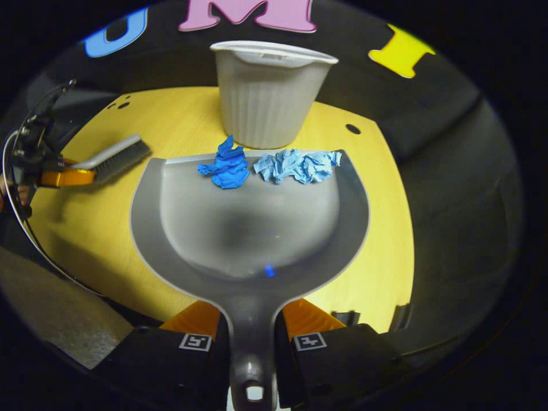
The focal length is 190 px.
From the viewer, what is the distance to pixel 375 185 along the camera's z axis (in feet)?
1.230

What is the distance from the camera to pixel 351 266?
0.905 feet

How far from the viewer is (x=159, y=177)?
158 mm

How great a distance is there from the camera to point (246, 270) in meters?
0.144

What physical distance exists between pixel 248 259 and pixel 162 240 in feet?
0.257

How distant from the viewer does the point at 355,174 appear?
0.152 meters

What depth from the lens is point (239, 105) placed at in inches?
10.48

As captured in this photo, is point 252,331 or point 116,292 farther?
point 116,292

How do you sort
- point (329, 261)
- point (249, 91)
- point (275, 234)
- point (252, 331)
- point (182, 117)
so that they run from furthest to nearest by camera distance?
point (182, 117) → point (249, 91) → point (275, 234) → point (329, 261) → point (252, 331)

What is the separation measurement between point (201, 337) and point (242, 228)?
0.111 meters

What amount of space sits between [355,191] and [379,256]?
224 mm

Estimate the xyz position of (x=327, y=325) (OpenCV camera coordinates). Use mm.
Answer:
(34, 76, 79)

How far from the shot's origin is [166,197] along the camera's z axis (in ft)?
0.520

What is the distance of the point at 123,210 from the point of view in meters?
0.260

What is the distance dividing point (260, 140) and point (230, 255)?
26.3 centimetres

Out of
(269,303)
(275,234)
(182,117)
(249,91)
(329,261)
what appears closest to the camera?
(269,303)

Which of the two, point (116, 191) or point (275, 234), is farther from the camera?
point (116, 191)

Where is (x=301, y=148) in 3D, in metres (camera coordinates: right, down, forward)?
(0.063, -0.143, 0.389)

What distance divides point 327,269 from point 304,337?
67 millimetres

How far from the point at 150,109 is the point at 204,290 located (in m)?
0.622

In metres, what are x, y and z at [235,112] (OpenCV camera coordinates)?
(-0.063, -0.192, 0.284)

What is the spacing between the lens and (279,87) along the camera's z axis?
0.716ft

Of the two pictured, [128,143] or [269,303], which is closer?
[269,303]
